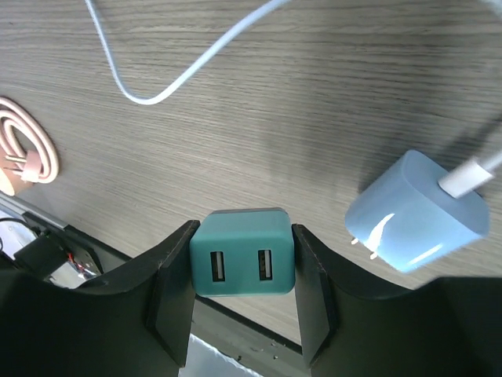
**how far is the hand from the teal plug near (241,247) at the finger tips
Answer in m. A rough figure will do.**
roughly 0.04 m

